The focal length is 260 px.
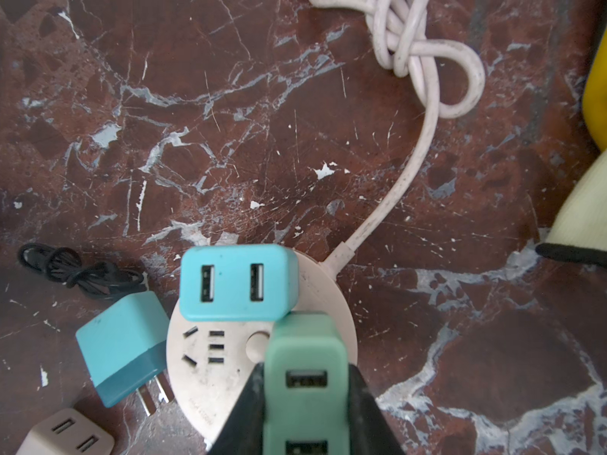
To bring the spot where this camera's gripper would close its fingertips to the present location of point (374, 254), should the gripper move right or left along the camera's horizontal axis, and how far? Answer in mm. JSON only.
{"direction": "right", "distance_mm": 44}

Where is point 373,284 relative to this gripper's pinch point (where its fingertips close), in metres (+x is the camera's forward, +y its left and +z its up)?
(0.066, -0.044, 0.018)

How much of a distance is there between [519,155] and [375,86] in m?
0.10

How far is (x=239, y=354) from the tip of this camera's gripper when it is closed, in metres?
0.05

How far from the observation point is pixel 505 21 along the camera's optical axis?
0.565ft

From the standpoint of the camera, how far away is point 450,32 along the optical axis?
174 millimetres

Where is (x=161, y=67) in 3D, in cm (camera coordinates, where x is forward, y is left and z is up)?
(18.6, 10.3, 10.8)

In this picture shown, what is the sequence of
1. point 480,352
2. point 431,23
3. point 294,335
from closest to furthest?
point 294,335, point 480,352, point 431,23

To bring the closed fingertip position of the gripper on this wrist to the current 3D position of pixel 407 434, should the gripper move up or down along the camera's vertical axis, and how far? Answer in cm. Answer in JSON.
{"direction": "down", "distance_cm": 6.3}

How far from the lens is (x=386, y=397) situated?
0.15 m

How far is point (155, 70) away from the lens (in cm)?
18.6

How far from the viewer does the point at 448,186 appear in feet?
0.54

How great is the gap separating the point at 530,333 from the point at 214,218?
0.21 meters

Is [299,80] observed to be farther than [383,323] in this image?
Yes

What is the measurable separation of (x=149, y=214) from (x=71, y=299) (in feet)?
0.25

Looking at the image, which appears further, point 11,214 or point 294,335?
point 11,214

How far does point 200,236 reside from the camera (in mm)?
171

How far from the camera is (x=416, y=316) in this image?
15.7cm

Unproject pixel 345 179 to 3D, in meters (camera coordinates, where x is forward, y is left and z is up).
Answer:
(0.169, -0.028, 0.030)

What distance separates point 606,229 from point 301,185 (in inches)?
6.39

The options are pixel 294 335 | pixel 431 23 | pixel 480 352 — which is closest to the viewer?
pixel 294 335

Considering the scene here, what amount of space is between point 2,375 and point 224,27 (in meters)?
0.27

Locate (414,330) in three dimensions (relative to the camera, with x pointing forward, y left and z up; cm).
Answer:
(15.6, -6.7, -5.9)

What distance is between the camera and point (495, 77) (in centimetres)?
16.9

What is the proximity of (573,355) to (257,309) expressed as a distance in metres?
0.19

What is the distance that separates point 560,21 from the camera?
0.17 m
